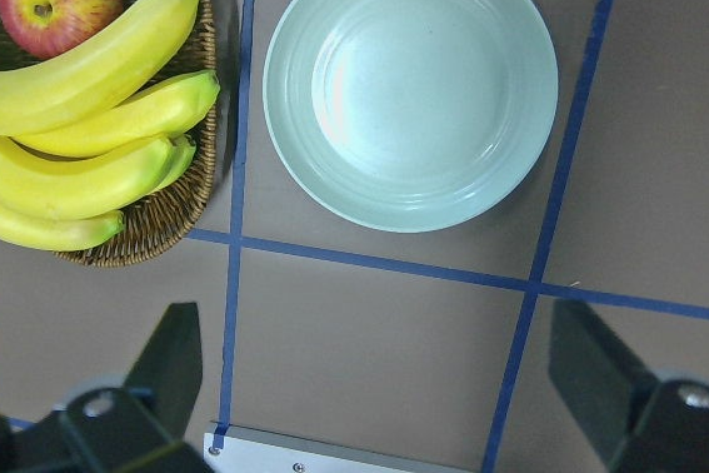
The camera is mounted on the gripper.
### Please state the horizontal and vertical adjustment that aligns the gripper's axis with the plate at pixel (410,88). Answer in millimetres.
37 millimetres right and 43 millimetres up.

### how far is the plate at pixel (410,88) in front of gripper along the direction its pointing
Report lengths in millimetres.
265 millimetres.

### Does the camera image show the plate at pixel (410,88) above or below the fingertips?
Above.

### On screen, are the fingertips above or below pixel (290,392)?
Above.

